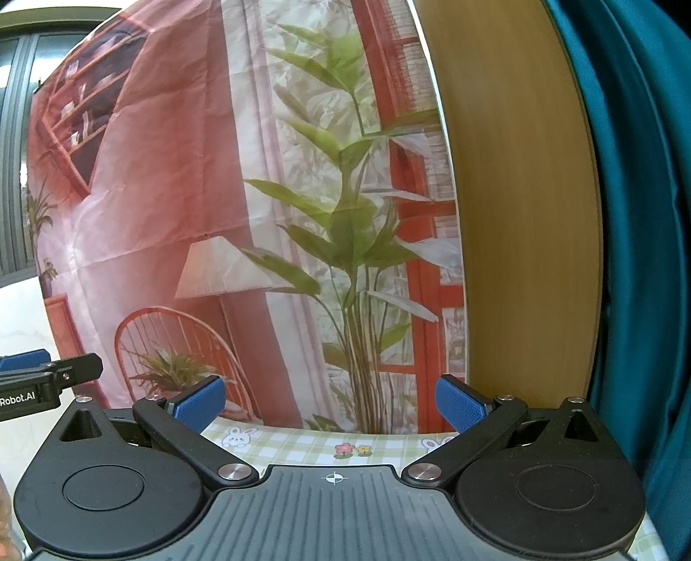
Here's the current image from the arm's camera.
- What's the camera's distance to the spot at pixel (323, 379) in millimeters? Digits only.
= 698
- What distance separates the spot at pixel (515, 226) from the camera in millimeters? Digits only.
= 529
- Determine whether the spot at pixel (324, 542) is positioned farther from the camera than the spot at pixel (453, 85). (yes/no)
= No
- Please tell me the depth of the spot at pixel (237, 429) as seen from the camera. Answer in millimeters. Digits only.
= 739
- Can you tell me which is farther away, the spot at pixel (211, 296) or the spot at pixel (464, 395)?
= spot at pixel (211, 296)
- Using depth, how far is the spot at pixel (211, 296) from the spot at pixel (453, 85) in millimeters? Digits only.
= 665
